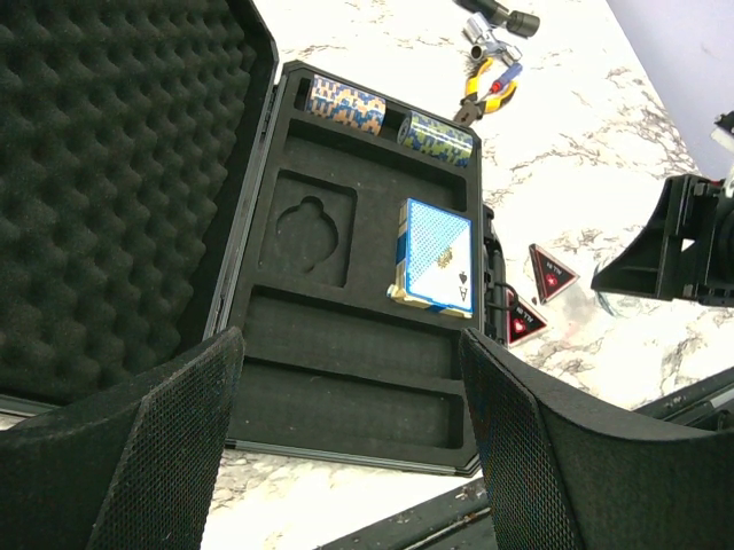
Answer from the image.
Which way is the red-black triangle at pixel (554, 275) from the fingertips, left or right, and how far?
Right by 21.3cm.
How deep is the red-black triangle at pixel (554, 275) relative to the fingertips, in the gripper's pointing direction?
About 24.5cm.
